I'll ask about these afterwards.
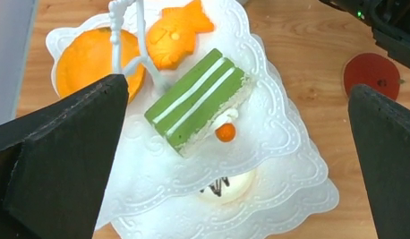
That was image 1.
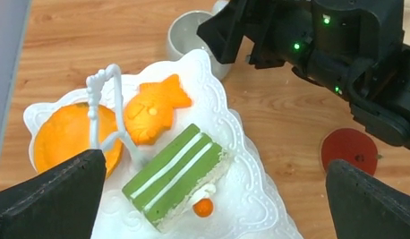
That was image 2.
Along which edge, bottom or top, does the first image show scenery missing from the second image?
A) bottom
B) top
A
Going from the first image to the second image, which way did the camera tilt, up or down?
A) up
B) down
A
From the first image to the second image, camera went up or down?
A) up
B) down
A
